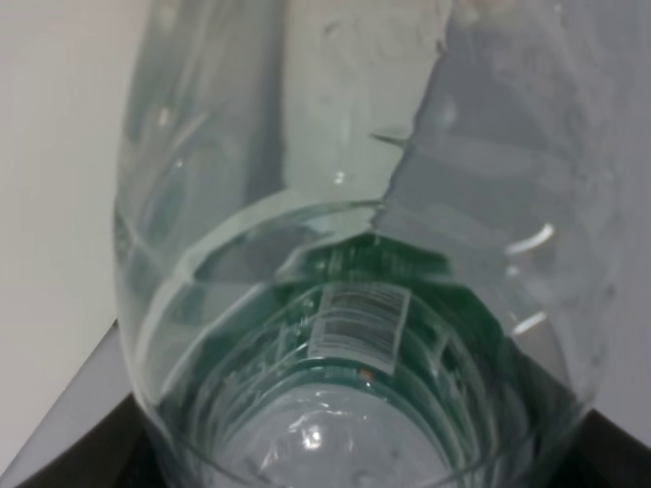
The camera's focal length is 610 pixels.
Estimate the distance from the camera to the spot at pixel [99, 43]. In centimeters, please. Just the number. -> 22
Estimate the distance from the camera to the spot at pixel [77, 333]. In centimeters, please. Just the number. -> 32
Estimate the distance from the camera to the spot at pixel [15, 90]. In centimeters, please. Just the number. -> 21
Estimate the distance from the camera to the spot at pixel [72, 77]. In centimeters, please. Just the number. -> 22
Estimate the distance from the camera to the spot at pixel [33, 121]. In centimeters, please. Just the number. -> 22
Estimate the distance from the camera to the spot at pixel [71, 226]. In centimeters, please. Just the number. -> 27
The spot at pixel [19, 252]: less than 20 centimetres from camera? -> Nope.
